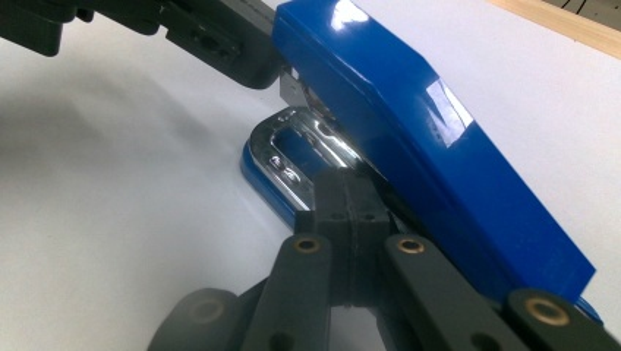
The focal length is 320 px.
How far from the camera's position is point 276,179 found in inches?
4.62

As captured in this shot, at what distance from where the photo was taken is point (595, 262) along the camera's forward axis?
4.69 inches

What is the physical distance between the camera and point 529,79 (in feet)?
0.607

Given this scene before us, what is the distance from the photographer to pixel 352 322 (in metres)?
0.101

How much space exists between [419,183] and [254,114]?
9.8 cm

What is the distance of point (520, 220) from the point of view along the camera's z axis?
7.8 centimetres

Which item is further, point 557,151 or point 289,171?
point 557,151

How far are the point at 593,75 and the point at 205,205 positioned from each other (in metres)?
0.233

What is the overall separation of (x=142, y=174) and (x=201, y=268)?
51 millimetres

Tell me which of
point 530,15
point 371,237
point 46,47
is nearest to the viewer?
point 371,237

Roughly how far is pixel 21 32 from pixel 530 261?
0.475ft

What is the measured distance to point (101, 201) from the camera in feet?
0.407

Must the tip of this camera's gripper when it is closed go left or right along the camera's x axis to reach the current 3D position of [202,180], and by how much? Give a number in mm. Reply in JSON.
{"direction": "left", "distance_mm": 53}

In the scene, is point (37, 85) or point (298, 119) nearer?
point (298, 119)

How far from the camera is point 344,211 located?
0.069m

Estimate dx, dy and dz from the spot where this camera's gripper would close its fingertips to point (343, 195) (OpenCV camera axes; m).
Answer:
(-0.001, -0.002, -0.035)

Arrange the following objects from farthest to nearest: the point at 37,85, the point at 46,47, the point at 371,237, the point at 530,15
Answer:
1. the point at 530,15
2. the point at 37,85
3. the point at 46,47
4. the point at 371,237

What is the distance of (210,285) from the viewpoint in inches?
4.20

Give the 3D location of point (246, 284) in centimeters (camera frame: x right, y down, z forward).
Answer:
(-2.1, 3.7, 10.8)

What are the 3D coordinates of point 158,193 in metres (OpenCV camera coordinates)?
(-0.060, 0.008, 0.127)

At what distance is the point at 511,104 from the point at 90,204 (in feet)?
0.677

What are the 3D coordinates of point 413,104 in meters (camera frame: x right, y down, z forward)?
(0.025, -0.017, 0.077)

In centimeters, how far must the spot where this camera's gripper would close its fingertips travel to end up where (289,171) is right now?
1.8

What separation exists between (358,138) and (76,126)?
5.34 inches

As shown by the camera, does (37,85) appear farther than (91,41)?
No

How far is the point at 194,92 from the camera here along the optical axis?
0.163 meters

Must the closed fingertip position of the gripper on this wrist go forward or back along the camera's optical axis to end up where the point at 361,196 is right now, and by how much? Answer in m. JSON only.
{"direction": "back", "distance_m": 0.036}
